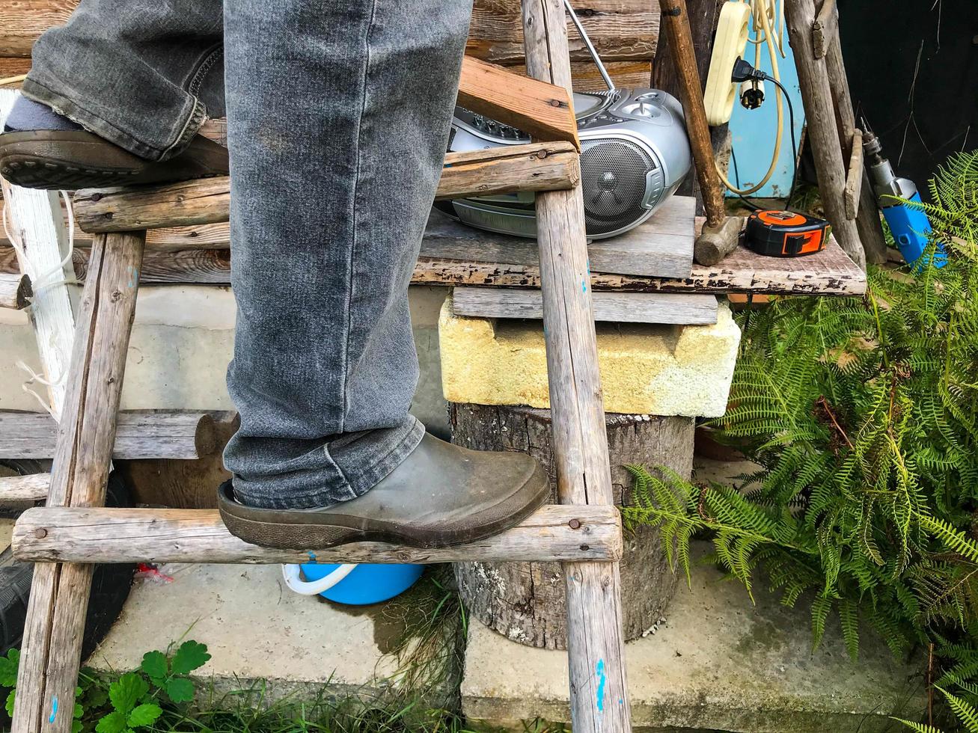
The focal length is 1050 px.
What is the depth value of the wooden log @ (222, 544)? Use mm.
About 953 mm from the camera.
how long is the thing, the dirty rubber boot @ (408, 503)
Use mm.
Looks like 278 mm.
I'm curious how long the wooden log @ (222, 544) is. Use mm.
That's around 550 mm.
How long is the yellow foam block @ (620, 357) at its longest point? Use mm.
About 338 mm, I think.
